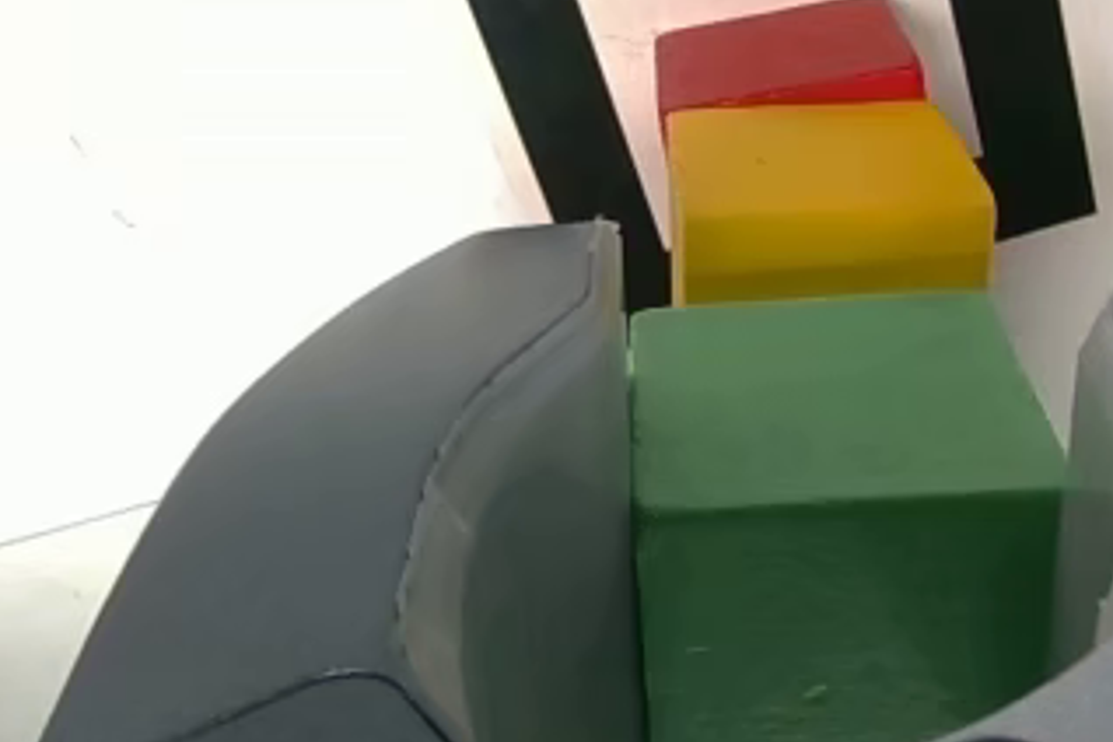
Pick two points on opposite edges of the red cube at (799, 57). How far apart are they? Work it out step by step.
Real size: about 4.1 cm
Endpoints: (657, 75), (914, 44)
Size in the image = sqrt((914 - 657)^2 + (75 - 44)^2) = 259 px
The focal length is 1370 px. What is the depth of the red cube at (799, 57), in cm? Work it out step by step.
Distance from the camera = focal length * real size / size in the image = 1370 * 4.1 / 259 = 21.7 cm
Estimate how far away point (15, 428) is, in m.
0.281
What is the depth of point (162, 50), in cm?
24.2
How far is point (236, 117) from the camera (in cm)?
24.7
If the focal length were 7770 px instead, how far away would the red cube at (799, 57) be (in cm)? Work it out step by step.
Distance from the camera = focal length * real size / size in the image = 7770 * 4.1 / 259 = 123.0 cm
